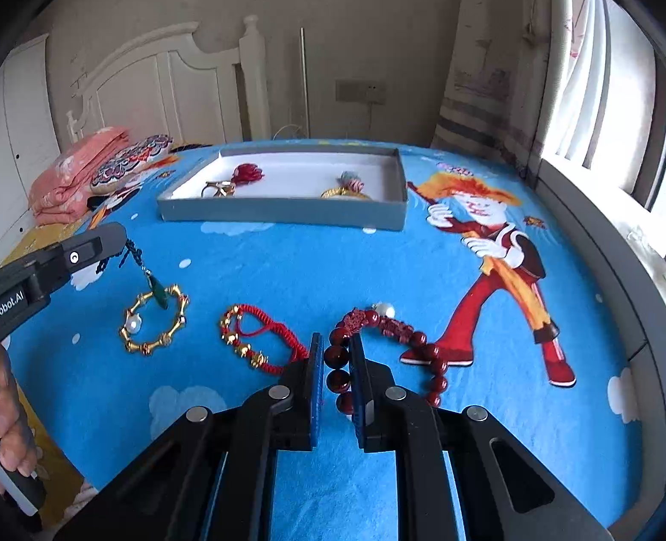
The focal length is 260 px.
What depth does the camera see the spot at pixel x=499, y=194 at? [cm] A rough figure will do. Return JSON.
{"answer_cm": 33}
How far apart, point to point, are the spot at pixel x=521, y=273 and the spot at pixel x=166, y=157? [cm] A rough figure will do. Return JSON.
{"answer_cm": 71}
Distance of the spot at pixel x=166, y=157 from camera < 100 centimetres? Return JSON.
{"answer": true}
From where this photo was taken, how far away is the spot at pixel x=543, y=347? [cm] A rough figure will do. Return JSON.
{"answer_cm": 15}
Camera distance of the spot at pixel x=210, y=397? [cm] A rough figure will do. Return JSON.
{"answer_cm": 14}
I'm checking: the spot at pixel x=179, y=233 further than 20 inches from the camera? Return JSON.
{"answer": false}
